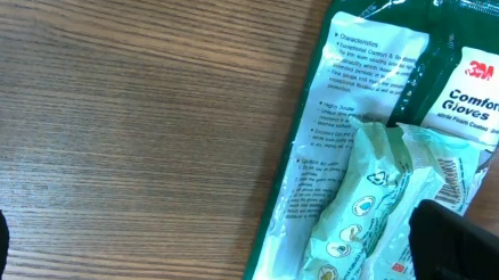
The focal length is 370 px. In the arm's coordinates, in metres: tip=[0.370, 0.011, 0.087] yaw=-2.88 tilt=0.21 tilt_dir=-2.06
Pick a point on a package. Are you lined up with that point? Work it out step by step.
Package: pixel (446, 34)
Going straight down, the gripper lands at: (187, 100)
Error right in the image ≈ 0.128 m
Error up in the image ≈ 0.035 m
Image right, in the arm's axes = (cos(yaw), sin(yaw)) = (cos(-2.88), sin(-2.88)) = (-0.966, -0.259)
Image up, in the arm's axes = (-sin(yaw), cos(yaw)) = (0.259, -0.966)
Move = error right × image right + error up × image up = 0.128 × (-0.966, -0.259) + 0.035 × (0.259, -0.966) = (-0.115, -0.067) m
Goal = tip + move = (0.370, 0.011) + (-0.115, -0.067) = (0.255, -0.056) m
Distance to move = √((-0.115)² + (-0.067)²) = 0.133 m
Lined up (within 0.02 m)? 0.133 ≥ 0.02, so no
